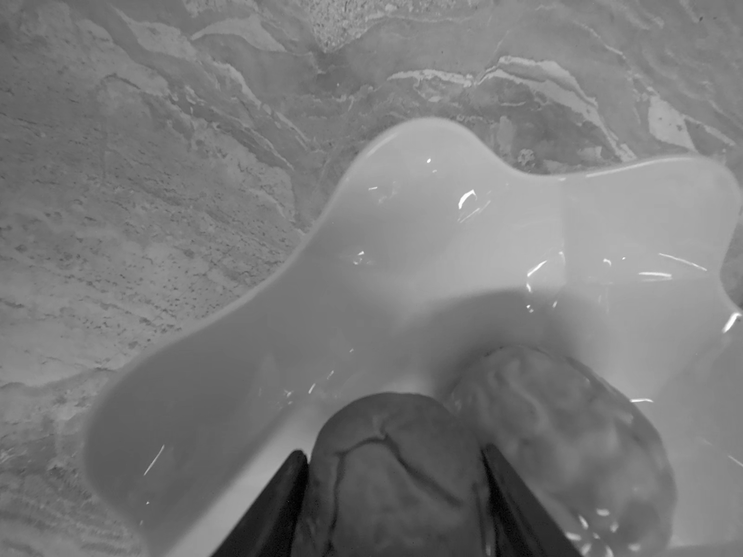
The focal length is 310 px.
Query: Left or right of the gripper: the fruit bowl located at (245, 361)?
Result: left
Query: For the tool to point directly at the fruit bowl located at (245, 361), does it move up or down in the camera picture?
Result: up
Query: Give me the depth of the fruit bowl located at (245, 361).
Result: 3.7 inches
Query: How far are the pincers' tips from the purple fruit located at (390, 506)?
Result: 1.1 inches
